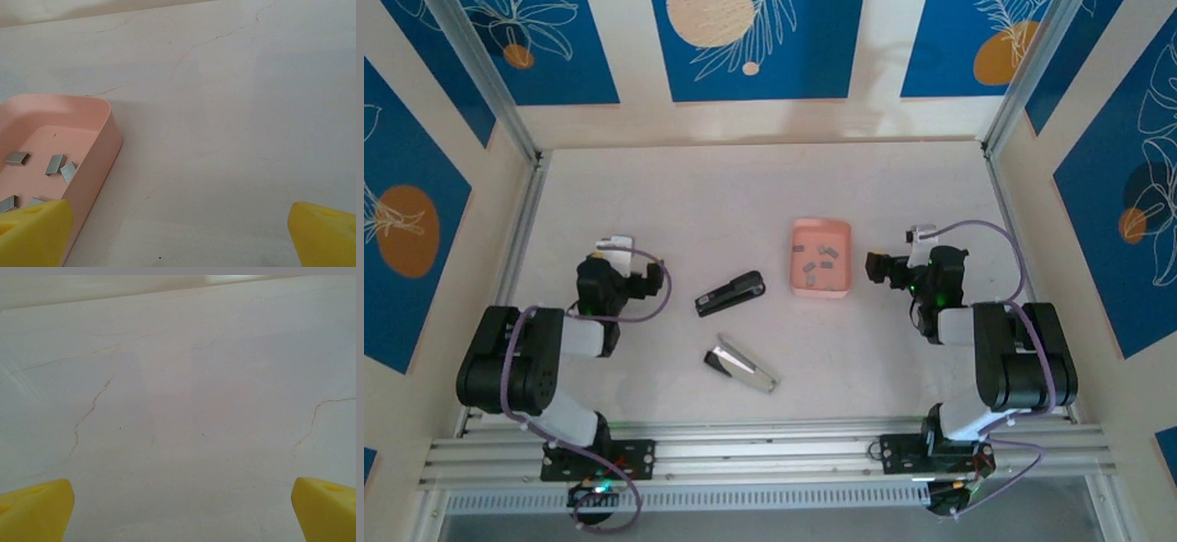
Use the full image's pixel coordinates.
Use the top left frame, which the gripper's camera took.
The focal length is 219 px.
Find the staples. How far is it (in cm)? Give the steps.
Pixel: (55, 164)
Edges: (50, 175), (61, 154)
Size in pixels = sqrt((61 - 50)**2 + (175 - 154)**2) = 24 px
Physical size ~ 2.2 cm
Distance from the camera = focal length * physical size / size in pixels = 219 * 2.2 / 24 = 20.1 cm
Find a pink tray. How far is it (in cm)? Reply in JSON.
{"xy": [103, 161], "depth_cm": 17.8}
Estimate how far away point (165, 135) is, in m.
0.21
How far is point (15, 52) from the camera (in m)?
0.39
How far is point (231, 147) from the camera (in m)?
0.18
